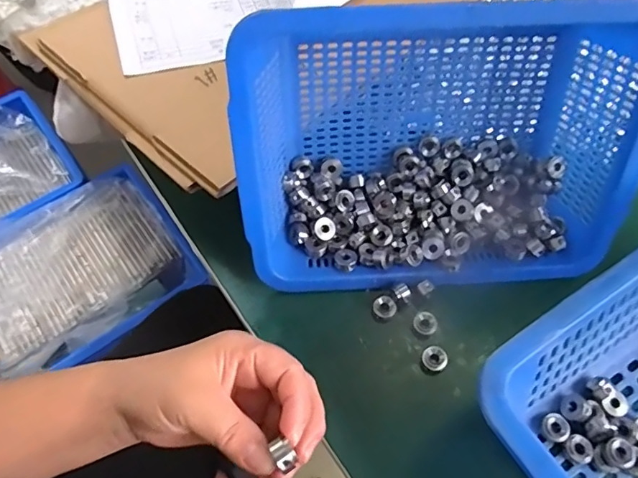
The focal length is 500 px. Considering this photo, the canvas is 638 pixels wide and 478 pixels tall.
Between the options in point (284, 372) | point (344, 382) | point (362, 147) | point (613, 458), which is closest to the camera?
point (284, 372)

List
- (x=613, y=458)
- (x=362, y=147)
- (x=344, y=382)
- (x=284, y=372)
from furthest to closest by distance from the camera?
(x=362, y=147)
(x=344, y=382)
(x=613, y=458)
(x=284, y=372)

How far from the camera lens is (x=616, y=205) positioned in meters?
0.403

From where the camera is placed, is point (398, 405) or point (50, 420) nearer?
point (50, 420)

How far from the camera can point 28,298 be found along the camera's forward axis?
0.816 m

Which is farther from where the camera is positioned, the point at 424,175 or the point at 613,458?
the point at 424,175

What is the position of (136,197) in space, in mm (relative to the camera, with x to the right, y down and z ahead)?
(-329, -76, 915)

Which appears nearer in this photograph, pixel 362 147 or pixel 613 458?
pixel 613 458

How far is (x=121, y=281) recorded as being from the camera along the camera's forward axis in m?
0.830

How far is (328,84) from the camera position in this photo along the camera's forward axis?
431mm

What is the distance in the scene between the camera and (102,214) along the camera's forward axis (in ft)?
2.803

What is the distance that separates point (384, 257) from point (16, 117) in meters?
0.913

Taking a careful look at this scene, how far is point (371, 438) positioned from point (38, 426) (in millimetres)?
237

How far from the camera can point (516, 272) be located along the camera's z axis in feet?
1.448

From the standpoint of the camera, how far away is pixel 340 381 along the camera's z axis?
0.420m

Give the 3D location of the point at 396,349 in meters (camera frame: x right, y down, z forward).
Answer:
(0.065, 0.093, 0.421)

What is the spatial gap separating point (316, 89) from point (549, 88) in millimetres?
203

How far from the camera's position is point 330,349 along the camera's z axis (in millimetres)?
429

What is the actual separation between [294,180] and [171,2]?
267 mm

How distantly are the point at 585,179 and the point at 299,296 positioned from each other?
27.0cm

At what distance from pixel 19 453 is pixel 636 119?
47.5 centimetres

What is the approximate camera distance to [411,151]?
46.9cm

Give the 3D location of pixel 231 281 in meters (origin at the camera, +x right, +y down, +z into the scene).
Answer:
(-0.078, 0.038, 0.455)
